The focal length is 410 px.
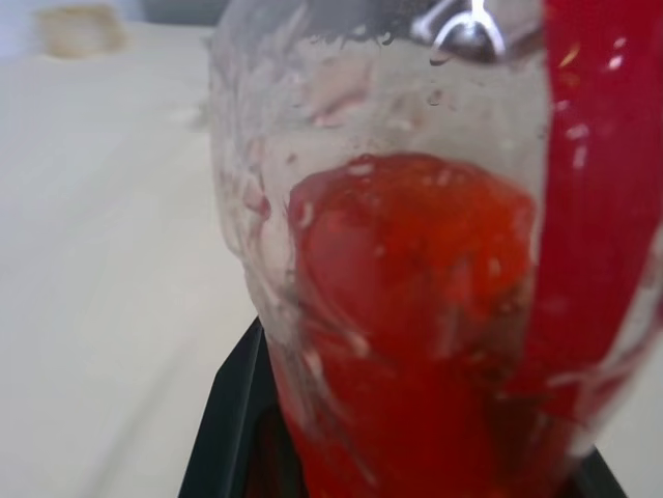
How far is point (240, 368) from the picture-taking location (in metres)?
0.074

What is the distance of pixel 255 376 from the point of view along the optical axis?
0.069 metres

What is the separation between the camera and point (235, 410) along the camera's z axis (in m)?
0.065

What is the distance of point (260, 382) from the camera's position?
0.221 ft

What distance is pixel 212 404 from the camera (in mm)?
68

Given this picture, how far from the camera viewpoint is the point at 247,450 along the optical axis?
0.060 meters
